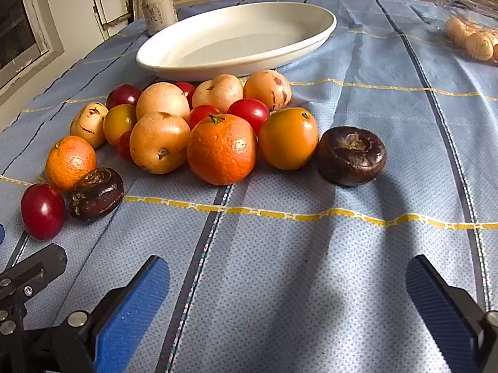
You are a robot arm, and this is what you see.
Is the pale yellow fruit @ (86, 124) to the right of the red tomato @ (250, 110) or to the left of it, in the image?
left
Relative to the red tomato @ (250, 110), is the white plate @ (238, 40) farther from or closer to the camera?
farther
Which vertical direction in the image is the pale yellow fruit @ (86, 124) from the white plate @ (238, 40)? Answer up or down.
down
